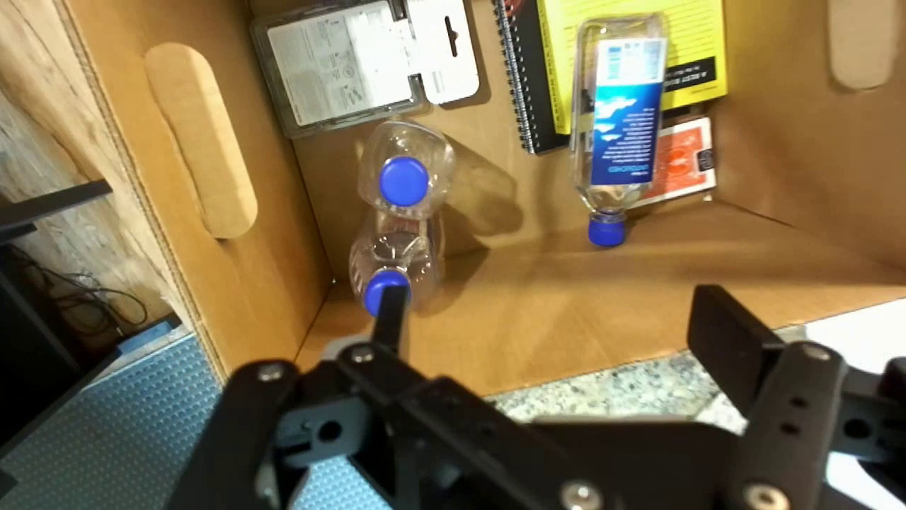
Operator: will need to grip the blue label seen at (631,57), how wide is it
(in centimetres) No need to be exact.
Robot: 5 cm
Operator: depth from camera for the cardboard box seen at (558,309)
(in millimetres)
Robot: 356 mm
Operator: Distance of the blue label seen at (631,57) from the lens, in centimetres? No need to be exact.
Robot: 37 cm
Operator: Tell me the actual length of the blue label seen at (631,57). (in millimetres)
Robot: 103 mm
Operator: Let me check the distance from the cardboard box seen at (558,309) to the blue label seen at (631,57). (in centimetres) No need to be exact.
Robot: 18 cm
